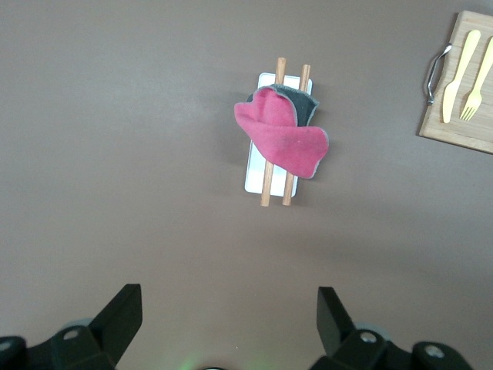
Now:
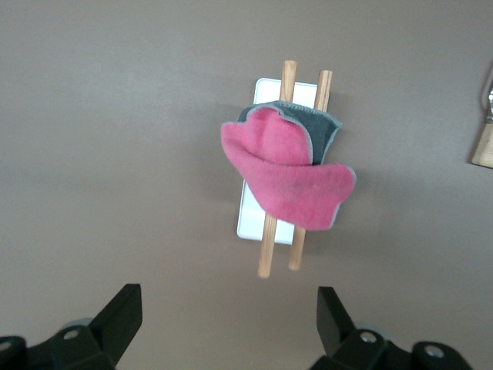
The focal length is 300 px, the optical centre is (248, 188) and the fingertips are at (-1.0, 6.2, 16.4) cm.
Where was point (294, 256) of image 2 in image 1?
[286, 196]
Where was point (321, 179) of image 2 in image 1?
[303, 136]
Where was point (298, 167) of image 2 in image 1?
[287, 127]
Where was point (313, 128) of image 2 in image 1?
[297, 102]
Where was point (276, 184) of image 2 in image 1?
[273, 138]
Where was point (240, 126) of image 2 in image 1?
[248, 105]
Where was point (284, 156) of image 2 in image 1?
[278, 120]
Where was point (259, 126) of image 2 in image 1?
[261, 101]
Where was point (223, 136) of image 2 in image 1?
[236, 112]
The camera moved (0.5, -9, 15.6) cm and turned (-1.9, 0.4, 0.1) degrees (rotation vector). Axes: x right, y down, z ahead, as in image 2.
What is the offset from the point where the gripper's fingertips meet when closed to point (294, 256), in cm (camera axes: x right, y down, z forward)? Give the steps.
Match in image 1: (286, 196)
Lens distortion: small
Corrected for the turn = (286, 196) rotated by (1.9, -0.4, -0.1) degrees = (284, 186)
Parallax in y = 186 - 256 = -70 px
Pixels from centre = 186 - 188 = -2 px
Depth = (focal length * move down - pixels from centre * move ahead) / parallax = (300 * (-9) - (-2) * 15.6) / (-70) = (-2700 - (-31.2)) / (-70) = -2668.8 / (-70) = 38.1 cm
Right of the camera = (x - centre x) * depth / focal length = (294 - 248) * 38.1 / 300 = 5.8 cm
Down from the camera = (y - centre y) * depth / focal length = (256 - 188) * 38.1 / 300 = 8.6 cm
From the fingertips = (right, down, depth) - fingertips = (5.8, 8.6, 38.1) - (-1.0, 6.2, 16.4) = (6.8, 2.4, 21.7) cm
Between the fingers? no
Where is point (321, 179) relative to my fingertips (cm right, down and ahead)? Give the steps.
Match in image 1: (303, 136)
Lens distortion: small
Corrected for the turn = (303, 136) rotated by (1.9, -0.4, -0.1) degrees = (301, 126)
Parallax in y = 126 - 179 = -53 px
Pixels from centre = 126 - 188 = -62 px
Depth = (focal length * move down - pixels from centre * move ahead) / parallax = (300 * (-9) - (-62) * 15.6) / (-53) = (-2700 - (-967.2)) / (-53) = -1732.8 / (-53) = 32.7 cm
Right of the camera = (x - centre x) * depth / focal length = (321 - 248) * 32.7 / 300 = 8.0 cm
Down from the camera = (y - centre y) * depth / focal length = (179 - 188) * 32.7 / 300 = -1.0 cm
From the fingertips = (right, down, depth) - fingertips = (8.0, -1.0, 32.7) - (-1.0, 6.2, 16.4) = (9.0, -7.2, 16.3) cm
Between the fingers? no
